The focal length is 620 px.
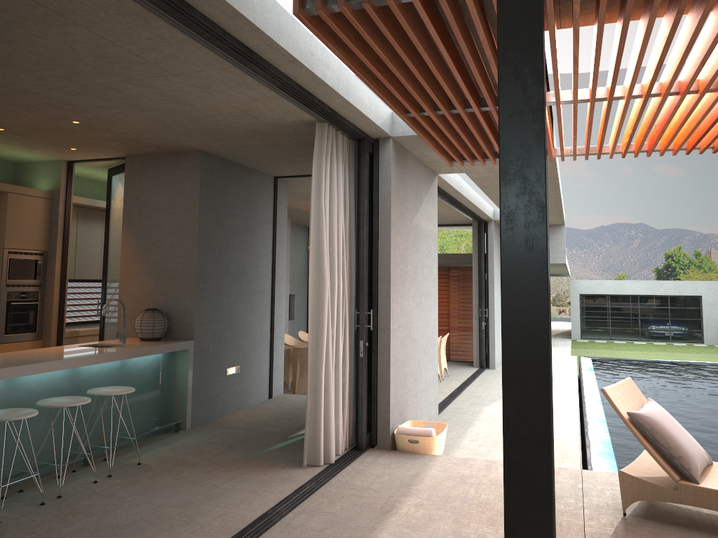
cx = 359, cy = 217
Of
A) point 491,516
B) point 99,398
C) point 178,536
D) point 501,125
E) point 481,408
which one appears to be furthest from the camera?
point 481,408

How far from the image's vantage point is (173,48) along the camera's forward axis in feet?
12.5

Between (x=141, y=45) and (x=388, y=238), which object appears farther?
(x=388, y=238)

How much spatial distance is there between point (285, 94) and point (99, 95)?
4.78 feet

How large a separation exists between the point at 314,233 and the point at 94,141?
2730mm

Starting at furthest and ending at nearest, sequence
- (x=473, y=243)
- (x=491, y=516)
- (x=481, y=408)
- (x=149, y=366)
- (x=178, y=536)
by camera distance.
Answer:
(x=473, y=243) > (x=481, y=408) > (x=149, y=366) > (x=491, y=516) > (x=178, y=536)

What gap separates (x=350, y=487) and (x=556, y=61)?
3.38m

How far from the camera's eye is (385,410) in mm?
5801

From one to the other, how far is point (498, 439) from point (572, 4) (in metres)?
5.83

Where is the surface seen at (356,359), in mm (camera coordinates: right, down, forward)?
(-24, 1378, 5980)

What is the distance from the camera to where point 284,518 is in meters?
4.06

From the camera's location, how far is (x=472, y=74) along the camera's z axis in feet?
13.9

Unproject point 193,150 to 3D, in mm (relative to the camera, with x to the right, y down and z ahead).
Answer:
(-1815, -732, 6782)

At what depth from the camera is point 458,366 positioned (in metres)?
13.8

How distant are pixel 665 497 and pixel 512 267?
10.8 feet

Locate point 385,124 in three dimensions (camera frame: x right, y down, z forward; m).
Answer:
(0.25, -0.88, 5.86)

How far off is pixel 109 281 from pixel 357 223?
11.4ft

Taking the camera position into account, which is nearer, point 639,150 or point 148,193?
point 639,150

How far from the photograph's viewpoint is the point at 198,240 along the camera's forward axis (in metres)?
6.68

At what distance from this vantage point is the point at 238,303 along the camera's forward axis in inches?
293

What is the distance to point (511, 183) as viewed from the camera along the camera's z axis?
5.52 feet

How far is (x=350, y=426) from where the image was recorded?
5815 mm
